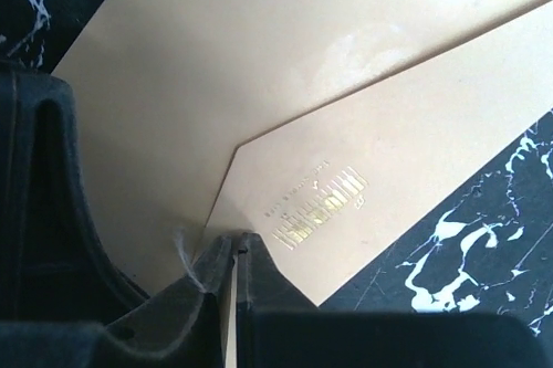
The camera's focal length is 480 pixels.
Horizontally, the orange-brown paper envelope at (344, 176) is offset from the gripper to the right.
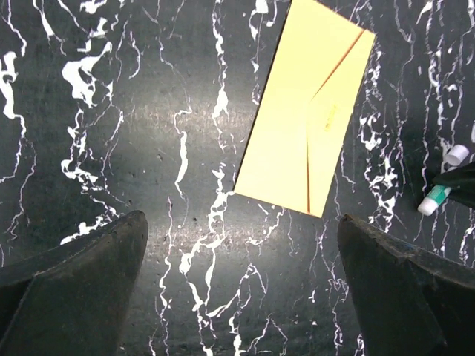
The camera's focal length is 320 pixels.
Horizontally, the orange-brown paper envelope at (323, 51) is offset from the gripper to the right.
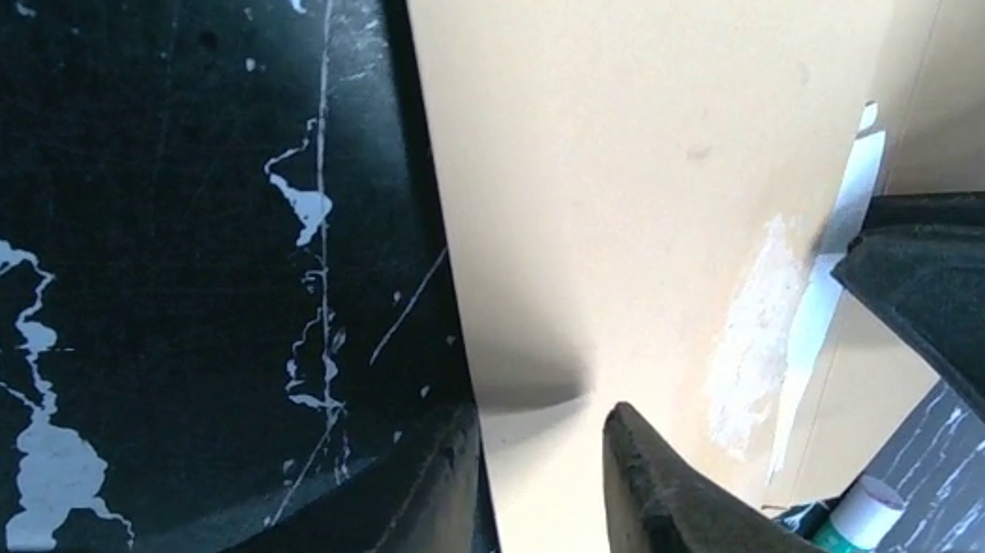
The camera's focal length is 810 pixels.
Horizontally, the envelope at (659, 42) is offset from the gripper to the right.
